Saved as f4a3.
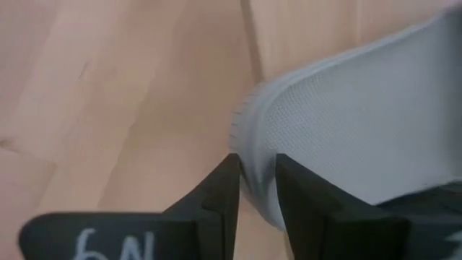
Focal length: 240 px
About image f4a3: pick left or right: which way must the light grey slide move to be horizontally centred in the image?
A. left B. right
A
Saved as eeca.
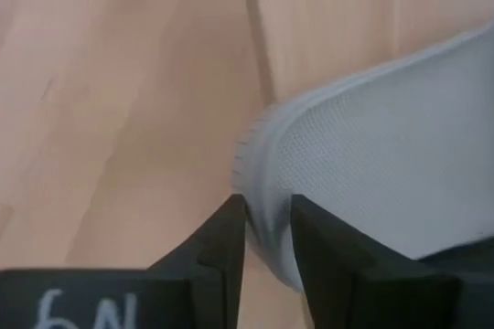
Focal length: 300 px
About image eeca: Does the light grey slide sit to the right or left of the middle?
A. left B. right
B
